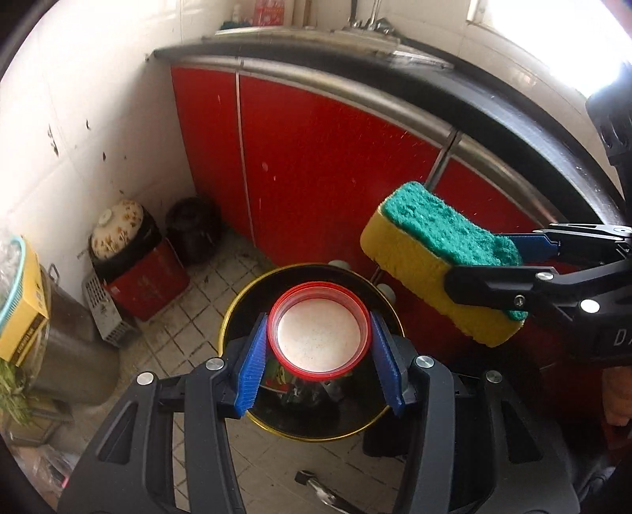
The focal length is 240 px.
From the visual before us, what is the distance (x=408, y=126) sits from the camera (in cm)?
23.8

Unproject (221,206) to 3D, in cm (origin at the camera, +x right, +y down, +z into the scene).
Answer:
(-33.9, -18.1, 79.8)

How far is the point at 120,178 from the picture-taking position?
577mm

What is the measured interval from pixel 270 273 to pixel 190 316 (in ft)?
1.973

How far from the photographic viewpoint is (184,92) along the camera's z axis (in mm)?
493

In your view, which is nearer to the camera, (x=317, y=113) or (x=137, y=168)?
(x=317, y=113)

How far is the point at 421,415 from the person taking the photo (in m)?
0.054

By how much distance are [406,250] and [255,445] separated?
0.753m

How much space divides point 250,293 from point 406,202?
0.256 meters

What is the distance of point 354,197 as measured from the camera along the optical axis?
373 millimetres

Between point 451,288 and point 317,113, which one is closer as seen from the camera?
point 451,288

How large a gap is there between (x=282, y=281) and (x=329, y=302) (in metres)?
0.238

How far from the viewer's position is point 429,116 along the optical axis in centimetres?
21.3

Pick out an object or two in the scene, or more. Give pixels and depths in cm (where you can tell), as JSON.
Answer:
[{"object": "dark pot", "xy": [194, 233], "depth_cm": 75.0}, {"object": "round black trash bin", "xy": [233, 316], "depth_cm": 29.8}, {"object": "metal container", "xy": [71, 348]}, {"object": "red jar lid", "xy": [319, 332], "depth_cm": 12.2}, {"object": "black counter", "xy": [513, 118]}, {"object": "sponge", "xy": [439, 253], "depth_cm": 10.3}]

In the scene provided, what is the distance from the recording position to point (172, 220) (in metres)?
0.745

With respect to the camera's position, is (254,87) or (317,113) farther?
(254,87)

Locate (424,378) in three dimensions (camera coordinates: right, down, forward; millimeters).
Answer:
(35, 39, 67)

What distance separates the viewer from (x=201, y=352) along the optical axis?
2.290 ft
